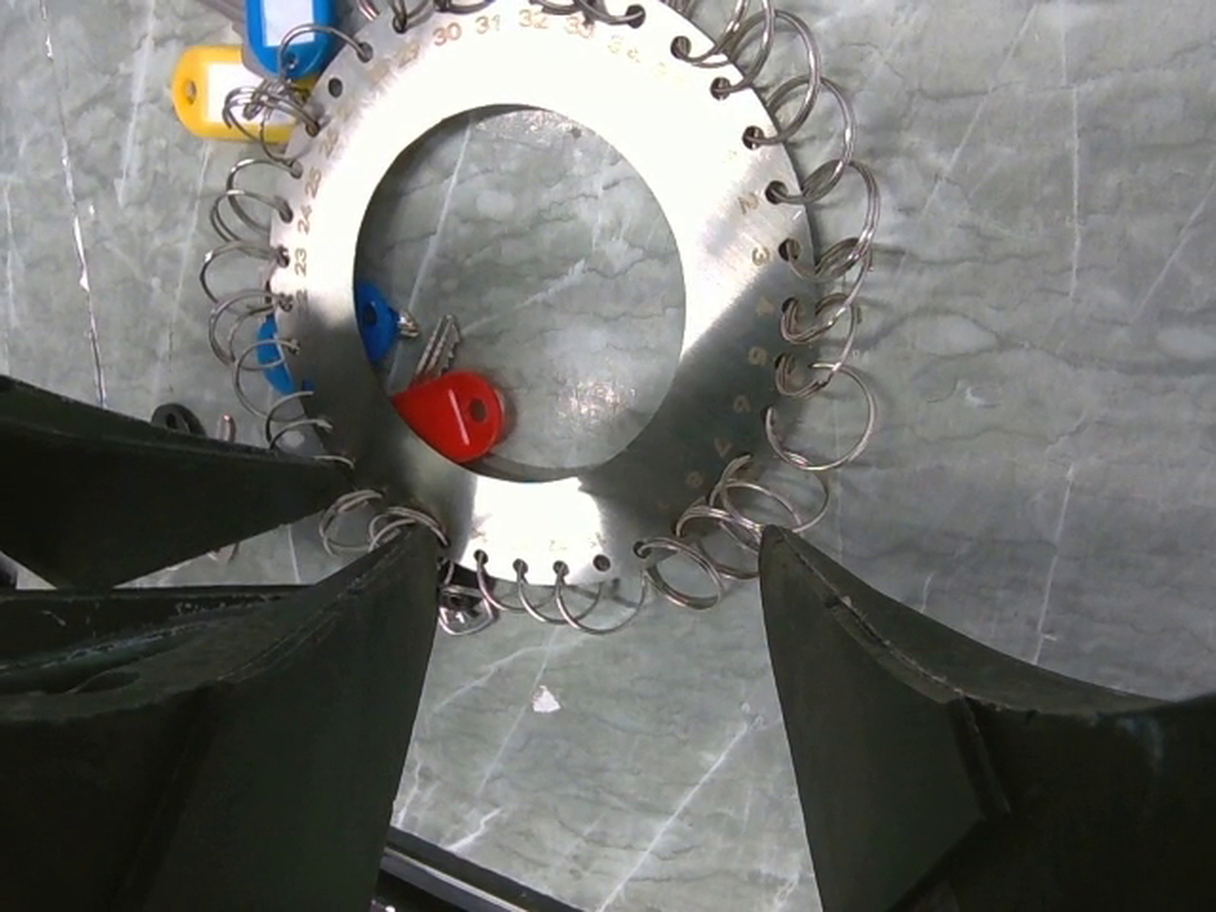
### Starting your eye at the blue key seen at <268, 29> in the image and moving it to the red key seen at <453, 409>, does your gaze move right or left?
Right

### Which piece, right or left, would the red key seen at <453, 409> land in if the picture were sliced top to bottom at a point between the red key seen at <453, 409> and the blue key seen at <268, 29>?
Right

